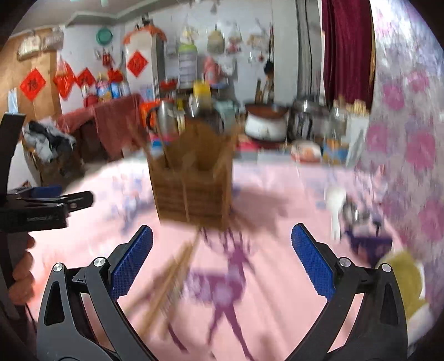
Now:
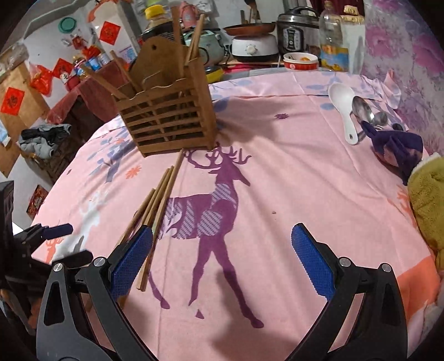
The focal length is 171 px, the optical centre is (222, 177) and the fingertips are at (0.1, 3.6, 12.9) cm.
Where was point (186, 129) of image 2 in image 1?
[206, 211]
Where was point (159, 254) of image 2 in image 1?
[180, 312]
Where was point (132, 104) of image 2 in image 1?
[166, 177]
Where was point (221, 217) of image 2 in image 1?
[232, 292]
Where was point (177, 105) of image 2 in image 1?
[205, 191]
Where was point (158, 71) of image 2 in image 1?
[192, 151]
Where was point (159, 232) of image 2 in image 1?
[180, 296]
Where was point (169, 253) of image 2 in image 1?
[188, 313]
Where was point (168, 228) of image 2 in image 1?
[188, 294]
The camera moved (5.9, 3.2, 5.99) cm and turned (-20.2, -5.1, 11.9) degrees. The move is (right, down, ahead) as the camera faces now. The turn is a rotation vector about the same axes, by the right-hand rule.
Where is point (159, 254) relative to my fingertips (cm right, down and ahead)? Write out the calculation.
In image 1: (180, 312)
Lens distortion: noticeable, but triangulation still works here
With the camera's turn undone = (180, 312) rotated by (20.2, 5.1, -11.9) degrees = (220, 235)
Shift in x = 220 - 159 = 61 px
Pixels from centre = 220 - 222 = -2 px
Depth = (focal length * move right - pixels from centre * move ahead) / shift = (171 * 5.9 - (-2) * 5.99) / 61 = (1008.9 - (-11.98)) / 61 = 1020.88 / 61 = 16.7 cm
Right of the camera: about -7.0 cm
Down from the camera: about 8.5 cm
Offset = (right, down, depth) - fingertips = (-7.0, 8.5, 16.7) - (0.1, 3.6, 12.9) = (-7.1, 4.9, 3.8) cm
If I closed now, would that point be between the fingertips? no
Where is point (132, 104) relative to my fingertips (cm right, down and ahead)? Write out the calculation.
In image 1: (166, 177)
Lens distortion: too large to triangulate
Depth by eye: about 21.9 cm
Right of the camera: about -13.8 cm
Down from the camera: about -11.2 cm
Offset = (right, down, depth) - fingertips = (-13.8, -11.2, 21.9) - (0.1, 3.6, 12.9) = (-13.9, -14.8, 9.0) cm
If I closed now, would that point be between the fingertips? no
